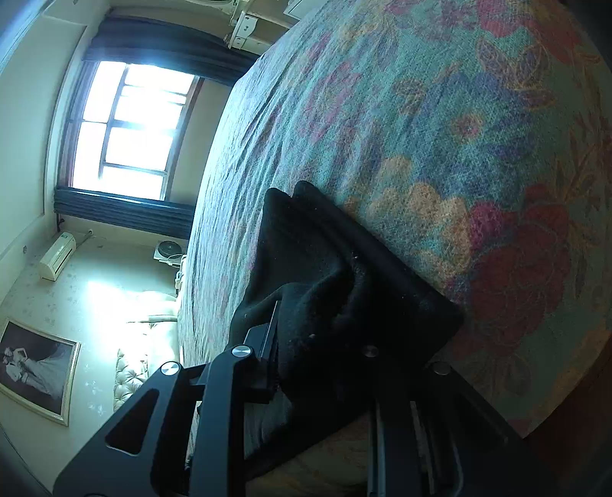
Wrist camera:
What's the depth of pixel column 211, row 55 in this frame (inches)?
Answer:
81.8 inches.
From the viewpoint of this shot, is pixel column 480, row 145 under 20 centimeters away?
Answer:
Yes.
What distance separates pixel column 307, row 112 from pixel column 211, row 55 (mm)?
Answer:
3202 millimeters.
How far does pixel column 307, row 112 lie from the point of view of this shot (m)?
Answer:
0.215 meters.
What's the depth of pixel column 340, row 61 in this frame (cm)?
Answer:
17.6 centimeters.
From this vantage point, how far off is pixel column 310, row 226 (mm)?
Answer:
161 millimeters.
